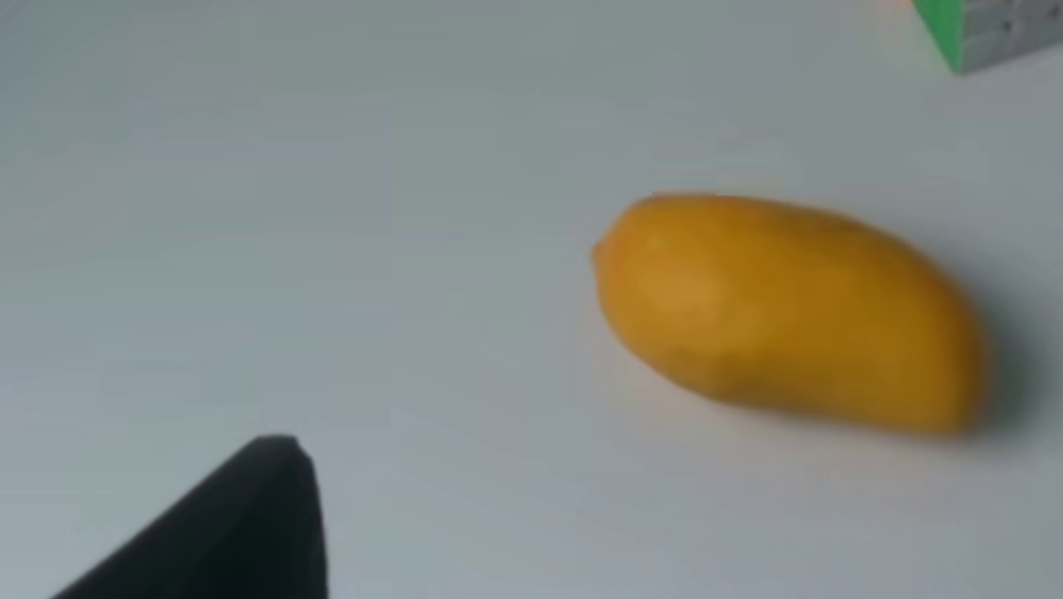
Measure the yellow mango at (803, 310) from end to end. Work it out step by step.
Actual span ≈ 11.1 cm
Endpoints: (597, 278), (983, 339)
Span in pixels = √((983 − 597)² + (339 − 278)²) = 391 px
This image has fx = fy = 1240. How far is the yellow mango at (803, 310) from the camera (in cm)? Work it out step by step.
Depth = focal length × actual span ÷ span in pixels = 1240 × 11.1 ÷ 391 = 35.2 cm
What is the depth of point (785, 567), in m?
0.349
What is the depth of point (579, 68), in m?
0.448
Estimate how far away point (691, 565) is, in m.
0.351
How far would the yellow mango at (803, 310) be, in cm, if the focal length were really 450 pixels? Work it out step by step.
Depth = focal length × actual span ÷ span in pixels = 450 × 11.1 ÷ 391 = 12.8 cm
